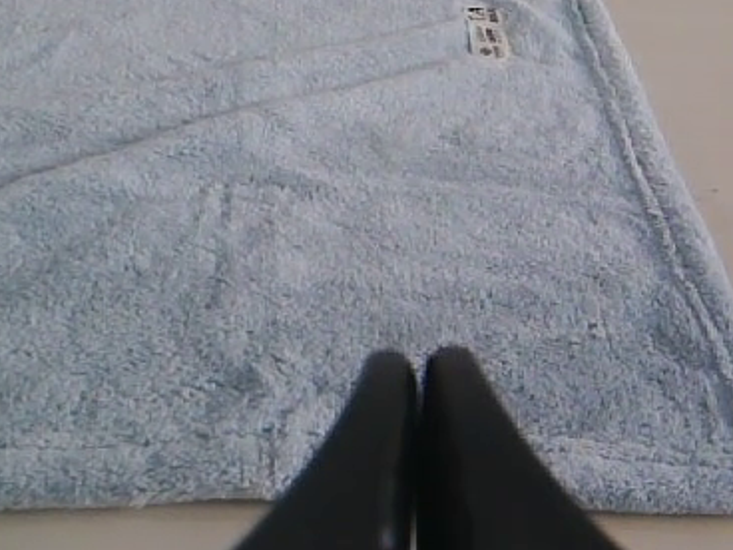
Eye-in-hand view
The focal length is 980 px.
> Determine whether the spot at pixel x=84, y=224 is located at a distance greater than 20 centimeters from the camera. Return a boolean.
True
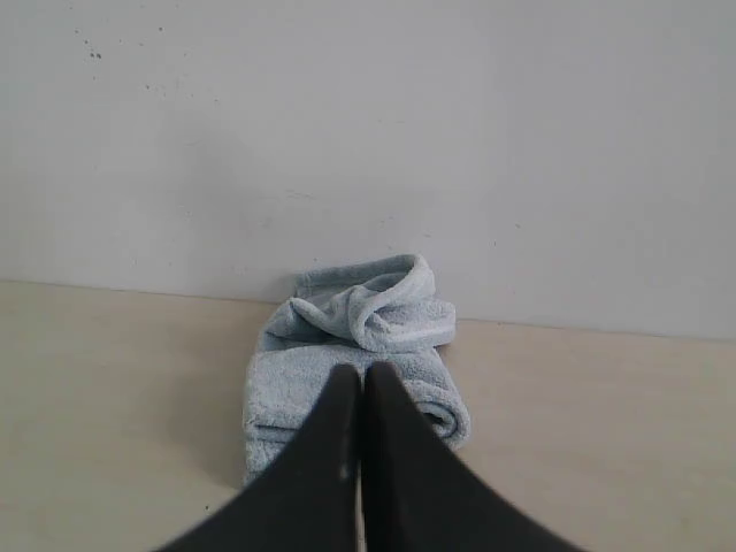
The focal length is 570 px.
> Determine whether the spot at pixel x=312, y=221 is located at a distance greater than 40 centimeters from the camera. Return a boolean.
True
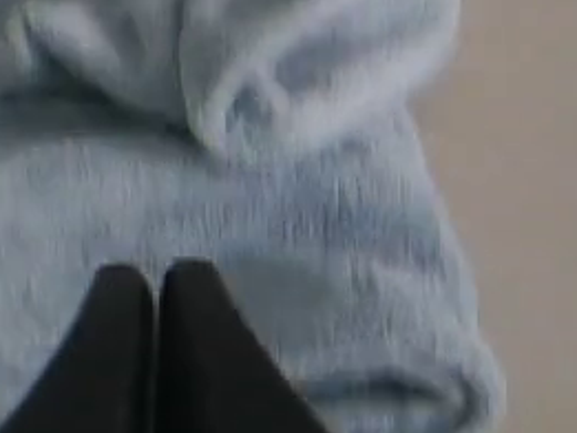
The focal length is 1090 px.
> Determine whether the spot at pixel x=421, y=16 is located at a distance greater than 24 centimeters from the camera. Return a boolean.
True
